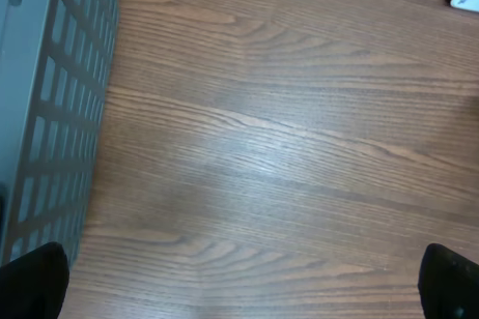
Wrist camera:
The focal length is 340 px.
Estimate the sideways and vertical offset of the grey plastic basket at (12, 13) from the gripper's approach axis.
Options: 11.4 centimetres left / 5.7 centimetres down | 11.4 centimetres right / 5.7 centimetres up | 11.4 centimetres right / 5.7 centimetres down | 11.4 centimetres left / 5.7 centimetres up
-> 11.4 centimetres left / 5.7 centimetres up
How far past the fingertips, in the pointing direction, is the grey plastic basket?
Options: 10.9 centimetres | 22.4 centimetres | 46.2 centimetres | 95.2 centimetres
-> 10.9 centimetres
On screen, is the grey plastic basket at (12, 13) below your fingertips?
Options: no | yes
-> no
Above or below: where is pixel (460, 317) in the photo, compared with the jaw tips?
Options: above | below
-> below
